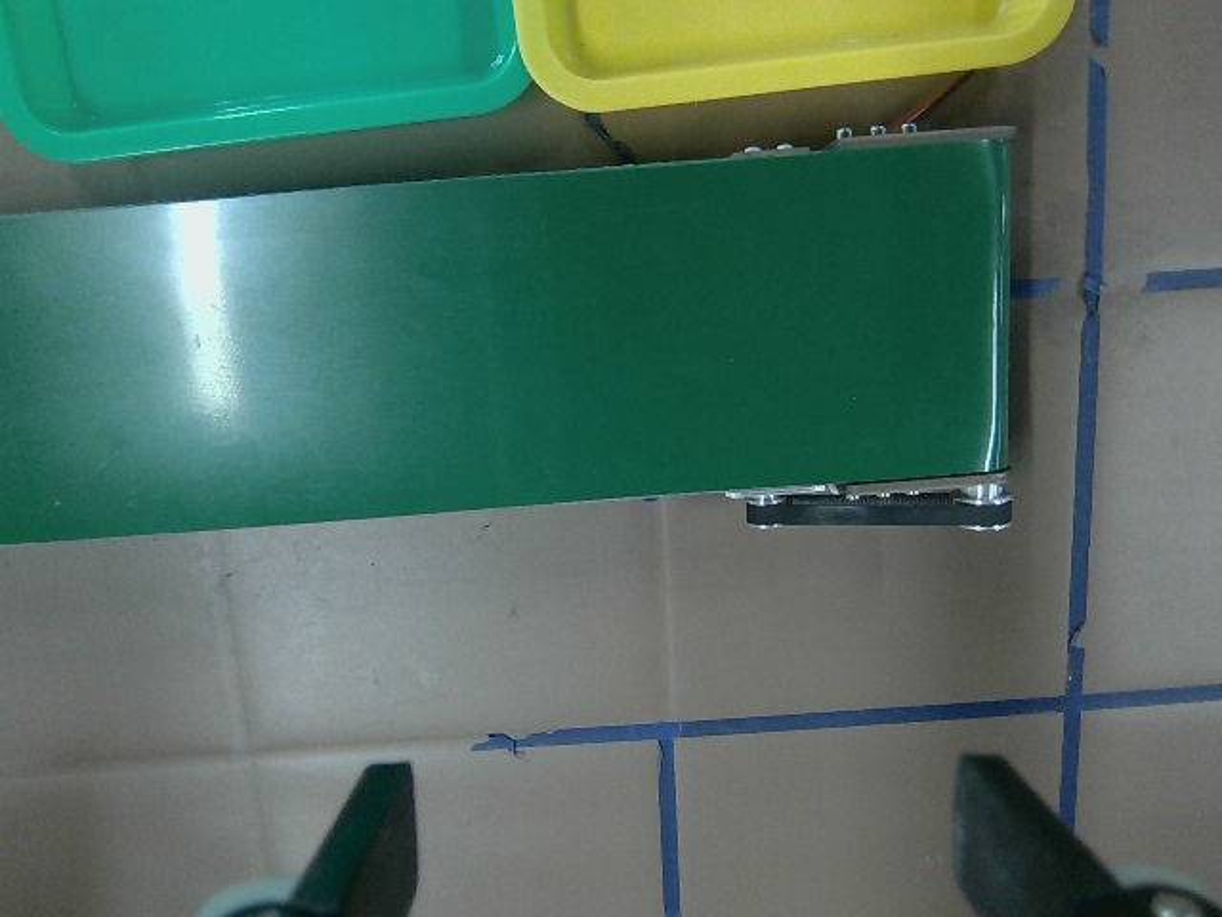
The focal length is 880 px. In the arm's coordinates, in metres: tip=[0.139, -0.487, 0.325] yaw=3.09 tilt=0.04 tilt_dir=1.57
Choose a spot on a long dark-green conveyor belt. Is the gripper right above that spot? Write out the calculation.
Long dark-green conveyor belt: pixel (774, 329)
Spot straight below the gripper: (637, 484)
Error right in the picture ≈ 0.061 m
Error up in the picture ≈ 0.082 m
Picture right, in the arm's axes = (cos(yaw), sin(yaw)) = (cos(3.09), sin(3.09)) = (-0.999, 0.052)
Picture up, in the arm's axes = (-sin(yaw), cos(yaw)) = (-0.052, -0.999)
Move = error right × picture right + error up × picture up = 0.061 × (-0.999, 0.052) + 0.082 × (-0.052, -0.999) = (-0.065, -0.079) m
Target = tip + move = (0.139, -0.487) + (-0.065, -0.079) = (0.074, -0.566) m
Length of the move = √((-0.065)² + (-0.079)²) = 0.102 m
Lined up (within 0.02 m)? 0.102 ≥ 0.02, so no
